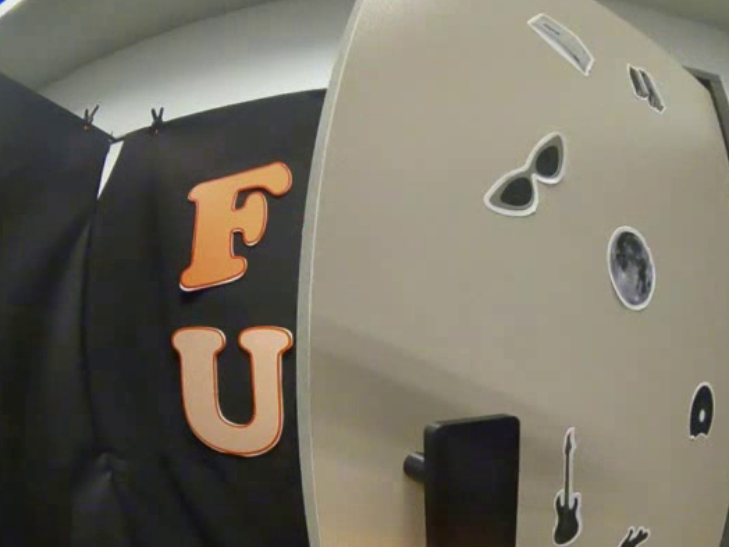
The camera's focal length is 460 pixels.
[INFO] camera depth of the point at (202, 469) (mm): 794
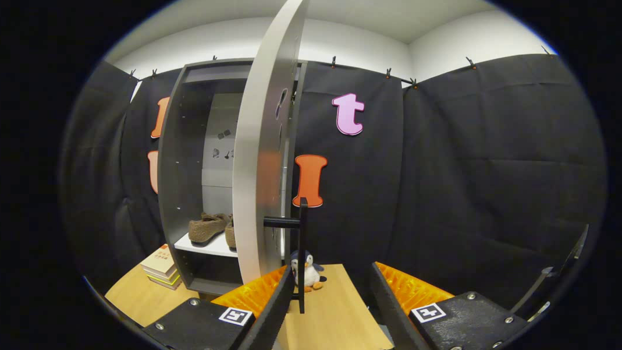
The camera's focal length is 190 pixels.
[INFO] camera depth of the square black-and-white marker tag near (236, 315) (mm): 60
